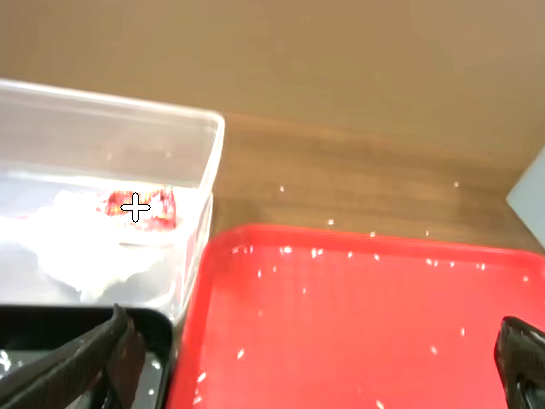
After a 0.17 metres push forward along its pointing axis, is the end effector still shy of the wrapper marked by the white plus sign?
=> Yes
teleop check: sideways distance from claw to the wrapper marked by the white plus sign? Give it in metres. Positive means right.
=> -0.176
